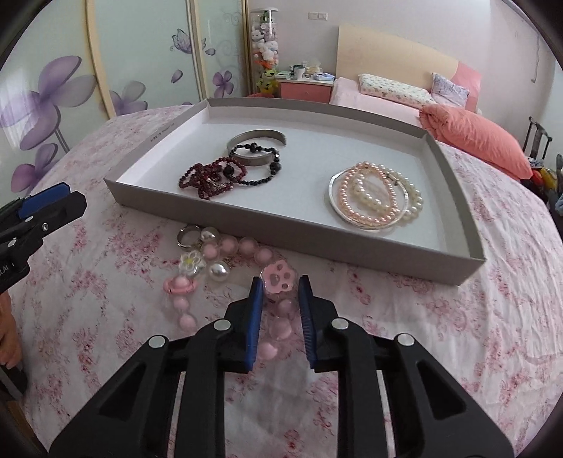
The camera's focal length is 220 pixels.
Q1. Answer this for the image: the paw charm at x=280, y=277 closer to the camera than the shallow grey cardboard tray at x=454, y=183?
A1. Yep

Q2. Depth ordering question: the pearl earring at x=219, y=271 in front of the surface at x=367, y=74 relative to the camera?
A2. Yep

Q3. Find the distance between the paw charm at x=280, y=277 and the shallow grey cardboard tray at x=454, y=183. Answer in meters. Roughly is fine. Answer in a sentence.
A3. Between the paw charm at x=280, y=277 and the shallow grey cardboard tray at x=454, y=183, the distance is 0.18 m.

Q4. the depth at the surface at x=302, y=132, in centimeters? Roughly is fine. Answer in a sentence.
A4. The surface at x=302, y=132 has a depth from the camera of 25 cm.

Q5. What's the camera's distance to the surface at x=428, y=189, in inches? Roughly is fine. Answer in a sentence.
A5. The camera is separated from the surface at x=428, y=189 by 7 in.

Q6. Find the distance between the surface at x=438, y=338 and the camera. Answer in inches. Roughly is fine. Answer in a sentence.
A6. The depth of the surface at x=438, y=338 is 4 in.

